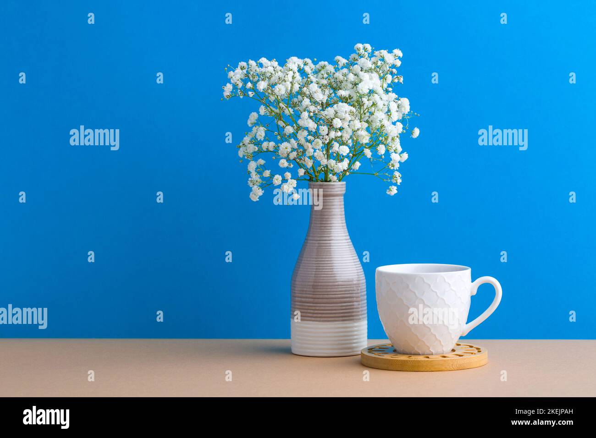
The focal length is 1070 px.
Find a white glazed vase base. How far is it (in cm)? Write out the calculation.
Position in the image: (328, 338)
Endpoints: (292, 338), (366, 338)
Apparent size = 366 − 292 = 74 px
Physical size ≈ 6.5 cm
Distance from the camera = focal length × physical size / apparent size = 1070 × 6.5 / 74 = 94.0 cm
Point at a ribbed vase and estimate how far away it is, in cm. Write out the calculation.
Position in the image: (328, 282)
Endpoints: (328, 182), (328, 355)
Apparent size = 355 − 182 = 173 px
Physical size ≈ 15.1 cm
Distance from the camera = focal length × physical size / apparent size = 1070 × 15.1 / 173 = 93.4 cm
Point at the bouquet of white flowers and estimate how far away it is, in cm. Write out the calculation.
Position in the image: (323, 119)
Endpoints: (248, 123), (416, 114)
Apparent size = √((416 − 248)² + (123 − 114)²) = 168 px
Physical size ≈ 14.7 cm
Distance from the camera = focal length × physical size / apparent size = 1070 × 14.7 / 168 = 93.6 cm
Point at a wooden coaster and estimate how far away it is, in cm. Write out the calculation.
Position in the image: (424, 362)
Endpoints: (360, 358), (488, 358)
Apparent size = 488 − 360 = 128 px
Physical size ≈ 10.5 cm
Distance from the camera = focal length × physical size / apparent size = 1070 × 10.5 / 128 = 87.8 cm
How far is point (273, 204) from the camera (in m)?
1.046
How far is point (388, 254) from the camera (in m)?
1.045
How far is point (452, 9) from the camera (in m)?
1.037
